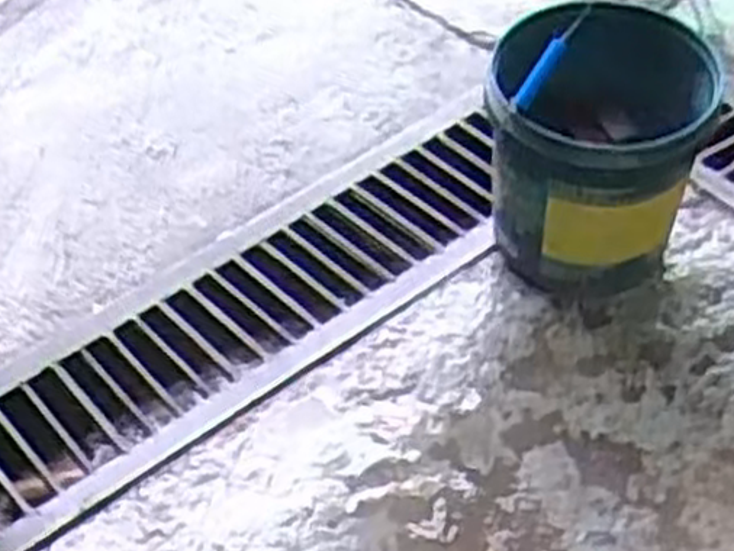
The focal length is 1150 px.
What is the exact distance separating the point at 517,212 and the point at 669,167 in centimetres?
23.1

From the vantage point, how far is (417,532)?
1.483m

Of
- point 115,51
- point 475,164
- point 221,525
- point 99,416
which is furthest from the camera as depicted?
point 115,51

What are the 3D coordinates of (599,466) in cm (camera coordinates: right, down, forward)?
(31.2, 25.8, 155.6)

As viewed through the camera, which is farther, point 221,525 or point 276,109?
point 276,109

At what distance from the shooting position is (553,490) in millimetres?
1525

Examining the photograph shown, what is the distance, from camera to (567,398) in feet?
5.365

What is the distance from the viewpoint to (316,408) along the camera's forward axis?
1642 mm

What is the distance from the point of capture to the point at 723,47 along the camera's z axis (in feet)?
7.666

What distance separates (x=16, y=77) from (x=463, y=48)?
93.0 centimetres

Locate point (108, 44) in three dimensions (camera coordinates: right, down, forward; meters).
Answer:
(-0.563, -0.500, 2.499)

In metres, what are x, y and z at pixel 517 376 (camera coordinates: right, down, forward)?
(0.216, 0.147, 1.670)

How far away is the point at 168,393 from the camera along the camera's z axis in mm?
1749

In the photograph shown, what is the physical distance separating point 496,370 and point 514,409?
9.1 centimetres

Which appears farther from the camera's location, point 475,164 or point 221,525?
point 475,164

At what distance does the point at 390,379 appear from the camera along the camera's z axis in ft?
5.515

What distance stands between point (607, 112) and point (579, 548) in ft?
2.040

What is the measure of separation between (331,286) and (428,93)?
1.826 ft

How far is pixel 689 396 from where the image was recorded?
1.649m

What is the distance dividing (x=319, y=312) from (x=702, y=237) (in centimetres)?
61.5

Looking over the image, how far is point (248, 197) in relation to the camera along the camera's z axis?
2021 millimetres

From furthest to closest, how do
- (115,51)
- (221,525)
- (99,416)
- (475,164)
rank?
(115,51)
(475,164)
(99,416)
(221,525)
